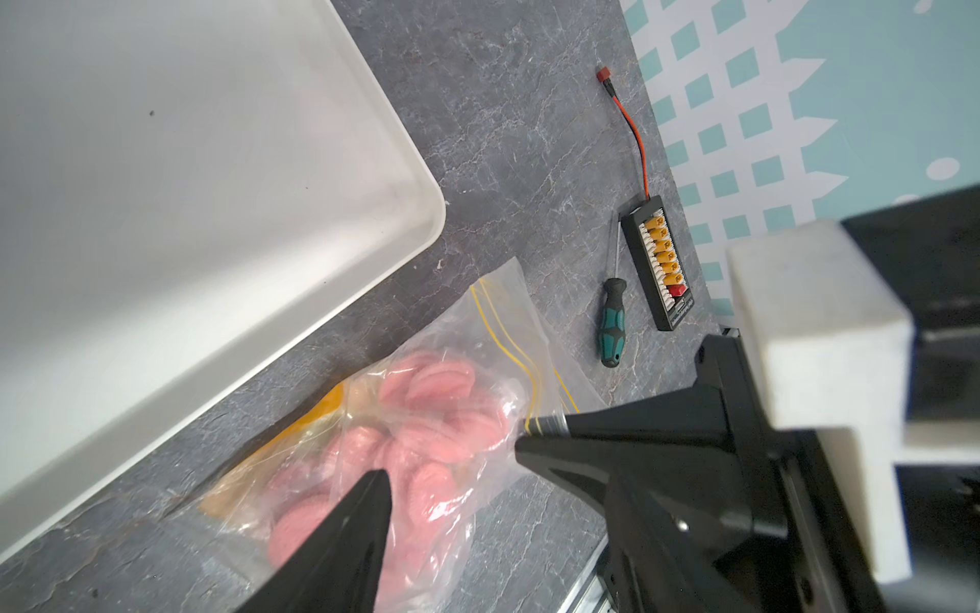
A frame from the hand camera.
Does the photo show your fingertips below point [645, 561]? No.
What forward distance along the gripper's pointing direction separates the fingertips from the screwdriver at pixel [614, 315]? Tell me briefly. 0.24 m in the pointing direction.
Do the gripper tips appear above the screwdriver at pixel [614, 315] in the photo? No.
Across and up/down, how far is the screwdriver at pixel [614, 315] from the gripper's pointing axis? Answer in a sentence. Go 0.12 m right and 0.09 m down.
